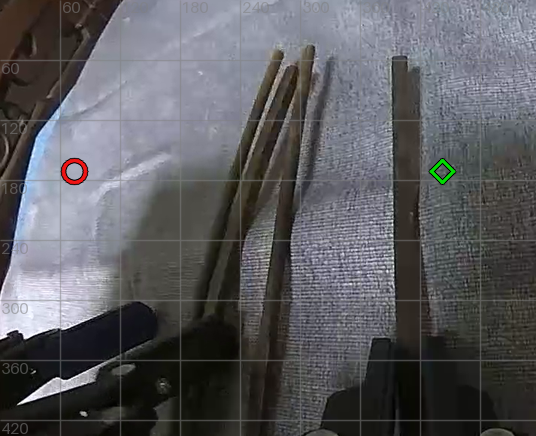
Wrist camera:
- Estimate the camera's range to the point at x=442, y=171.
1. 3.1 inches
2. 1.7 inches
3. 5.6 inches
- 3. 5.6 inches
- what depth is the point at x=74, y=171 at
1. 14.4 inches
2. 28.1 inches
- 1. 14.4 inches
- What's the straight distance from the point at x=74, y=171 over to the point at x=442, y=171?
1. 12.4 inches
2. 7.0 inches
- 1. 12.4 inches
